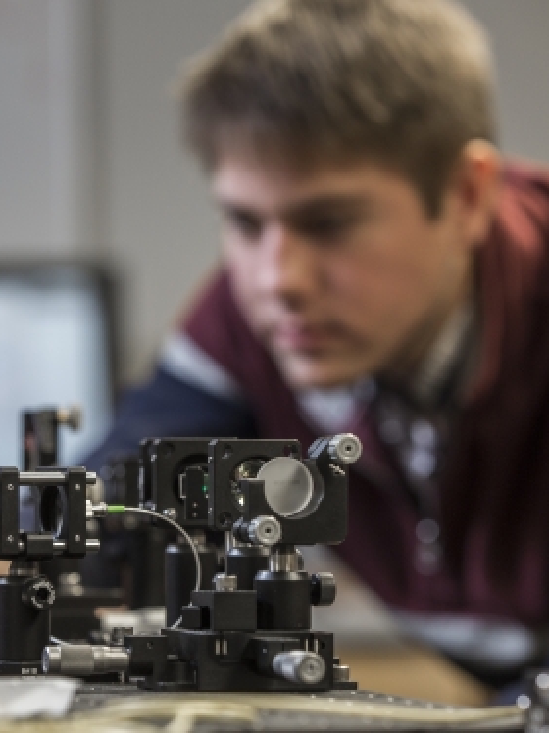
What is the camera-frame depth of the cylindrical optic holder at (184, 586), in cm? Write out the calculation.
Opposite edges: (170, 543), (170, 625)
Physical size across the view ≈ 4.1 cm
Apparent size = 625 - 543 = 82 px
Focal length ≈ 2330 px
Depth = focal length × physical size / apparent size = 2330 × 4.1 / 82 = 116.5 cm
